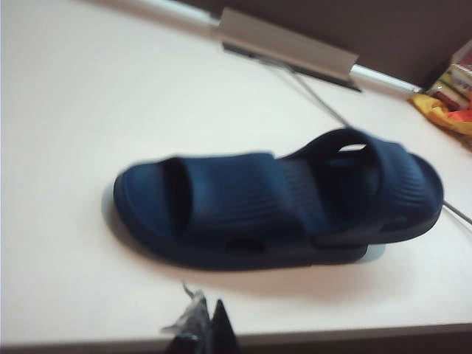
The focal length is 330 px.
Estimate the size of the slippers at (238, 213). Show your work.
Real size ≈ 31.3 cm
Opposite edges: (130, 232), (439, 179)
Apparent size = √((439 − 130)² + (232 − 179)²) = 314 px
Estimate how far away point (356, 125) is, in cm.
64.9
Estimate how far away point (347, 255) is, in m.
0.35
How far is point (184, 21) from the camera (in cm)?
71.8
